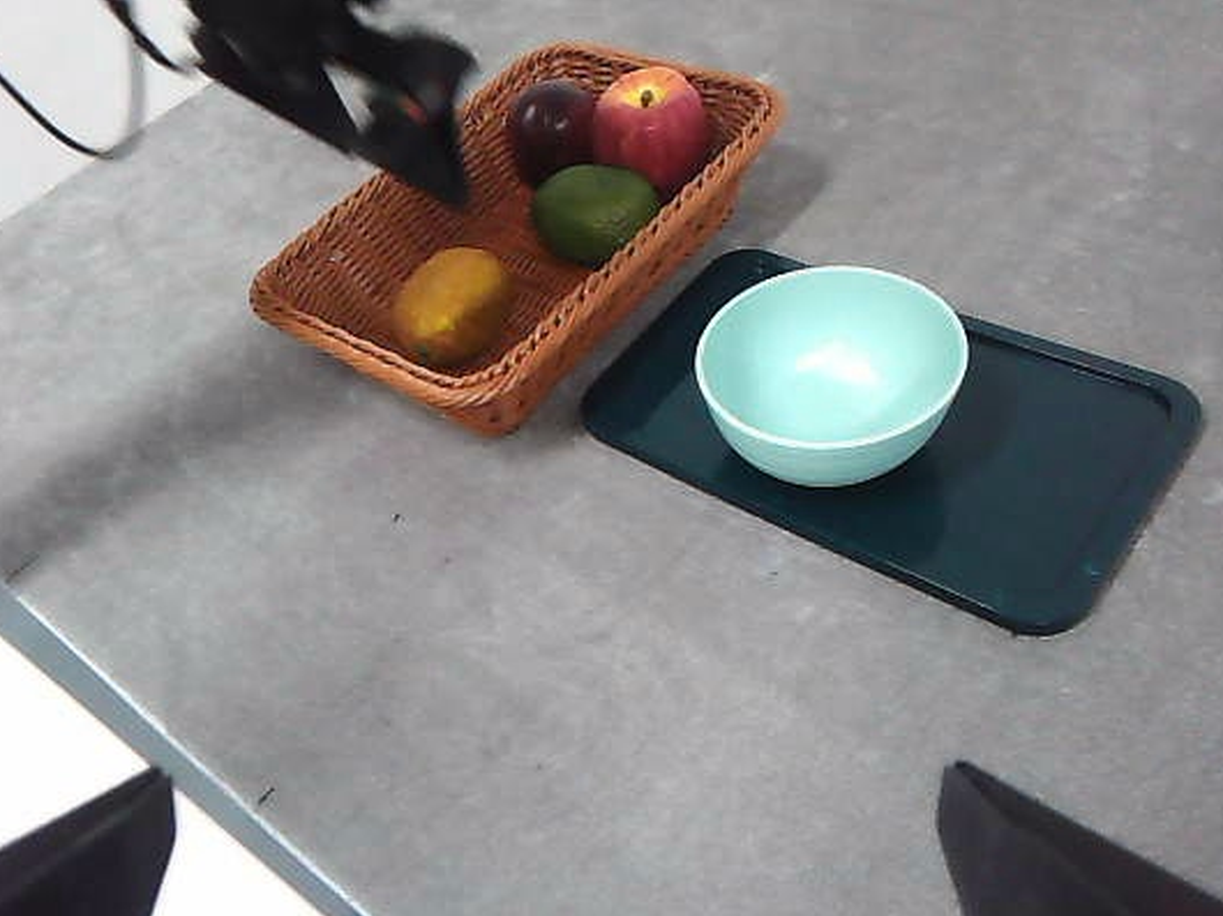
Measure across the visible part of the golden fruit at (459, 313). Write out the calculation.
True size ~ 6.0 cm
Opposite edges: (415, 269), (492, 346)
Apparent size = sqrt((492 - 415)**2 + (346 - 269)**2) = 109 px
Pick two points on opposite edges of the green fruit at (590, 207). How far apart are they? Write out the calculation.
True size ~ 6.4 cm
Opposite edges: (545, 246), (634, 172)
Apparent size = sqrt((634 - 545)**2 + (246 - 172)**2) = 116 px
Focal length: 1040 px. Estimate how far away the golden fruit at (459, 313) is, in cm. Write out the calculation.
Distance = focal length * true size / apparent size = 1040 * 6.0 / 109 = 57.2 cm
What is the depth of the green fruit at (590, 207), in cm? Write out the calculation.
Distance = focal length * true size / apparent size = 1040 * 6.4 / 116 = 57.4 cm
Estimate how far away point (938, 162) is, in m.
0.635
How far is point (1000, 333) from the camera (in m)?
0.536
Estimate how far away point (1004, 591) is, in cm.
44.5
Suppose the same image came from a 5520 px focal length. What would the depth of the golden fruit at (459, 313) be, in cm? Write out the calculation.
Distance = focal length * true size / apparent size = 5520 * 6.0 / 109 = 303.9 cm
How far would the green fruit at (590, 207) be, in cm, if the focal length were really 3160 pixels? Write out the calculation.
Distance = focal length * true size / apparent size = 3160 * 6.4 / 116 = 174.3 cm
